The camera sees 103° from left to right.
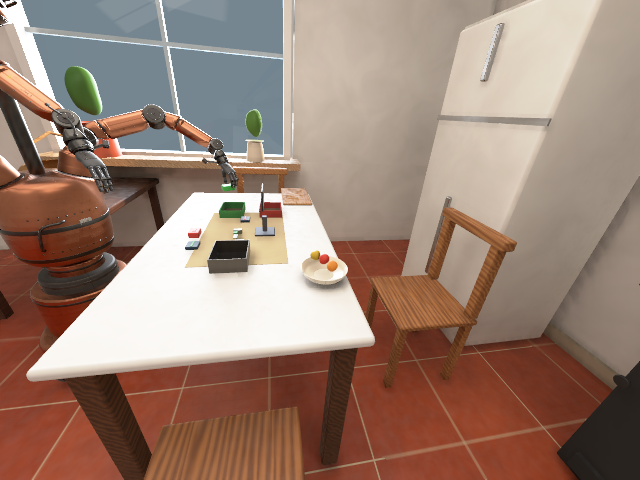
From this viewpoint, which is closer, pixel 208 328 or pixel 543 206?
pixel 208 328

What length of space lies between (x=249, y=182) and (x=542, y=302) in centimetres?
251.1

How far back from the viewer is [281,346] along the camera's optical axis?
68.3 cm

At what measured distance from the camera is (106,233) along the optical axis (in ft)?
4.06

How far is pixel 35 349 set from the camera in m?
1.49

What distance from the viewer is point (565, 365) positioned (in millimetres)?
1620

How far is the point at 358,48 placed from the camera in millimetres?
2191

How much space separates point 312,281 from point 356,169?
2001 millimetres

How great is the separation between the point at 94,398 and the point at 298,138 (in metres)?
2.27

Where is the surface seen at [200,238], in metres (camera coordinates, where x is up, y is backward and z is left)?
(0.007, -1.203, 0.565)

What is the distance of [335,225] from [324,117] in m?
1.13

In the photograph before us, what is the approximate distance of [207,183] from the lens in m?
2.47

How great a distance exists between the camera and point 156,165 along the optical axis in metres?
2.10

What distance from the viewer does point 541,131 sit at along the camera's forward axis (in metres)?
1.11

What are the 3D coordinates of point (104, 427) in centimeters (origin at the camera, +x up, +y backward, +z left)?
(-54.7, -74.2, 62.9)

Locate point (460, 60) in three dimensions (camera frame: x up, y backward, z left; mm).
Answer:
(1106, -1566, -865)

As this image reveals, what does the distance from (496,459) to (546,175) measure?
1320 mm

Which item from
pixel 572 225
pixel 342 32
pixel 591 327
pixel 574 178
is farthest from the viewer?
pixel 342 32

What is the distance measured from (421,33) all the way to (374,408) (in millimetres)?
2888

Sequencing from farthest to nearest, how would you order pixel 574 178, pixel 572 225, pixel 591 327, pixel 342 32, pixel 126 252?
pixel 126 252, pixel 342 32, pixel 591 327, pixel 572 225, pixel 574 178

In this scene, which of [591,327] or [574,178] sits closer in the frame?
[574,178]

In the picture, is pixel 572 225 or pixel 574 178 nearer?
pixel 574 178

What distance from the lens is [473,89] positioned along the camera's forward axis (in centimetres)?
147.1
